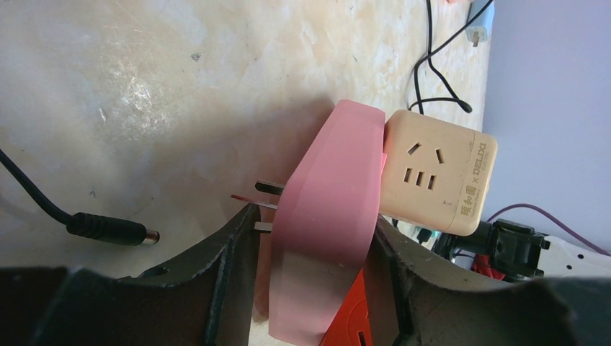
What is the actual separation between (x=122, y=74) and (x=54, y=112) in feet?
0.078

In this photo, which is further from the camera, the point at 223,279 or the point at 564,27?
the point at 564,27

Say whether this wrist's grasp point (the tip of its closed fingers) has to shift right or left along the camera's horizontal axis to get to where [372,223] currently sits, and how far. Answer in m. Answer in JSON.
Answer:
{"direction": "right", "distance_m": 0.021}

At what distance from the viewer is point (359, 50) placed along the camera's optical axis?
0.225 m

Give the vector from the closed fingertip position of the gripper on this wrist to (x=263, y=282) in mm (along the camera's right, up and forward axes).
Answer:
(-28, -46, 36)

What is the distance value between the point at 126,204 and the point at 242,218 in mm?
42

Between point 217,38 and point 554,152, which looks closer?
point 217,38

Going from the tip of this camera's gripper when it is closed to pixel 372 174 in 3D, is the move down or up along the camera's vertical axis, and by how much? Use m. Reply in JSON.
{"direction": "up", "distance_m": 0.019}

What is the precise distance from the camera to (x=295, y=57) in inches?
6.78

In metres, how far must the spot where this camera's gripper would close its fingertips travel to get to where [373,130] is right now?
0.053

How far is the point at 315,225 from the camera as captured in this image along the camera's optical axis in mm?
104

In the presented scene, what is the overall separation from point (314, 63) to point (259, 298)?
144mm

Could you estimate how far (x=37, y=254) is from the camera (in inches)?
3.74

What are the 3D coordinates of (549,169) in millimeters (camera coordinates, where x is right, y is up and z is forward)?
(570, 10, 735)

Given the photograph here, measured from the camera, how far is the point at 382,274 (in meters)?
0.099

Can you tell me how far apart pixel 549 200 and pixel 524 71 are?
33.9 centimetres

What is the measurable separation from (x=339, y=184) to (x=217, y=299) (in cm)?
5.9

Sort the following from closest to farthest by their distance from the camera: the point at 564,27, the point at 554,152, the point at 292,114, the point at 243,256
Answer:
the point at 243,256 → the point at 292,114 → the point at 564,27 → the point at 554,152

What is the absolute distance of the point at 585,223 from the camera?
2.457ft

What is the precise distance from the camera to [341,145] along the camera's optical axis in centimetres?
13.9

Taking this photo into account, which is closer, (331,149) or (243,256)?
(243,256)

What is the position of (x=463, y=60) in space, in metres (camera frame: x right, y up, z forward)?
(0.232, 0.171, 0.467)

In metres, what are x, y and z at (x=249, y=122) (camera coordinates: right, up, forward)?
(-0.030, 0.025, 0.154)

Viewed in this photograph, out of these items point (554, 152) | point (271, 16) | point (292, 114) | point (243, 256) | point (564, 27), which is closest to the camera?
point (243, 256)

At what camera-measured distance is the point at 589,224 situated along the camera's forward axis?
74.6 cm

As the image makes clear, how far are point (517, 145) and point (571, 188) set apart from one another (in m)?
0.155

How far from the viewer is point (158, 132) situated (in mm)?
119
